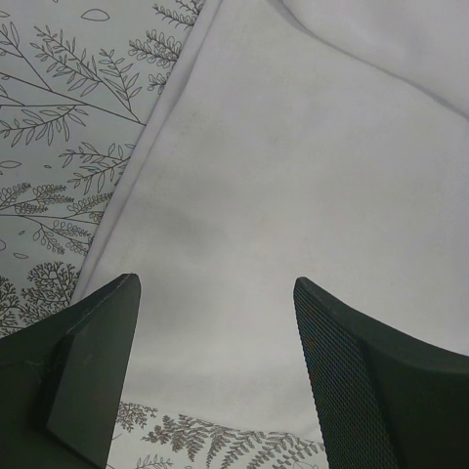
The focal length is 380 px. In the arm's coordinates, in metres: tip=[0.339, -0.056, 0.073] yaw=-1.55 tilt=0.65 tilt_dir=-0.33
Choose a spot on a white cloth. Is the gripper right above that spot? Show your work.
White cloth: pixel (297, 161)
Going straight down, the gripper lands at: (188, 244)
Gap right in the image ~ 0.059 m
Gap up in the image ~ 0.042 m
Image right, in the arm's axes = (cos(yaw), sin(yaw)) = (cos(-1.55), sin(-1.55)) = (0.021, -1.000)
Image up, in the arm's axes = (-sin(yaw), cos(yaw)) = (1.000, 0.021)
Move = gap right * image right + gap up * image up = 0.059 * (0.021, -1.000) + 0.042 * (1.000, 0.021) = (0.043, -0.058) m
New position = tip + move = (0.339, -0.056) + (0.043, -0.058) = (0.382, -0.114) m
Length of the move = sqrt(0.043**2 + (-0.058)**2) = 0.072 m
Lined up (within 0.02 m)? 0.072 >= 0.02, so no
